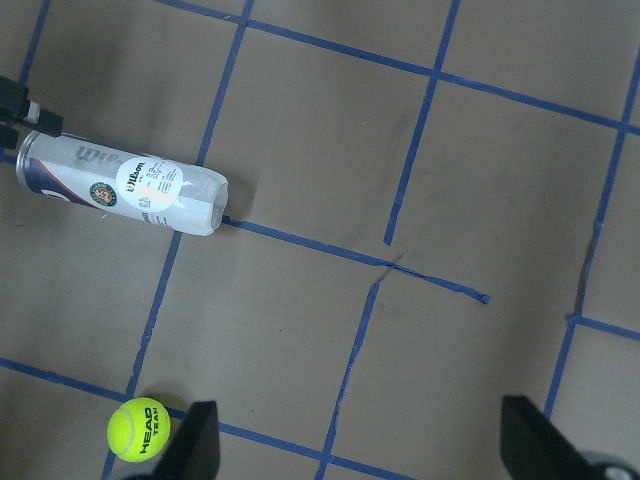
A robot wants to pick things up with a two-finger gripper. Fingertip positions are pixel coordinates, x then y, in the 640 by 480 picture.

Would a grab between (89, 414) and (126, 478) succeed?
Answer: No

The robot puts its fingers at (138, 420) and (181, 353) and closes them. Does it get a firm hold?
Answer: No

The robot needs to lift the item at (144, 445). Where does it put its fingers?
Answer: [[116, 399], [167, 455]]

